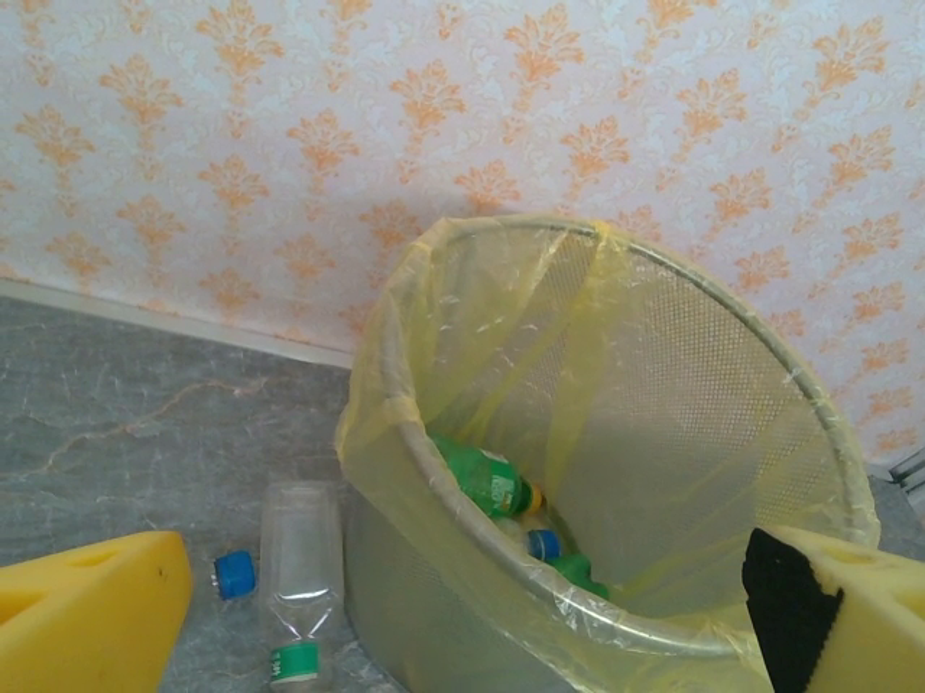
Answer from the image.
fingertips—the green plastic bottle at pixel 486,481 distance? Reply in plain English.
I estimate 40.0 cm.
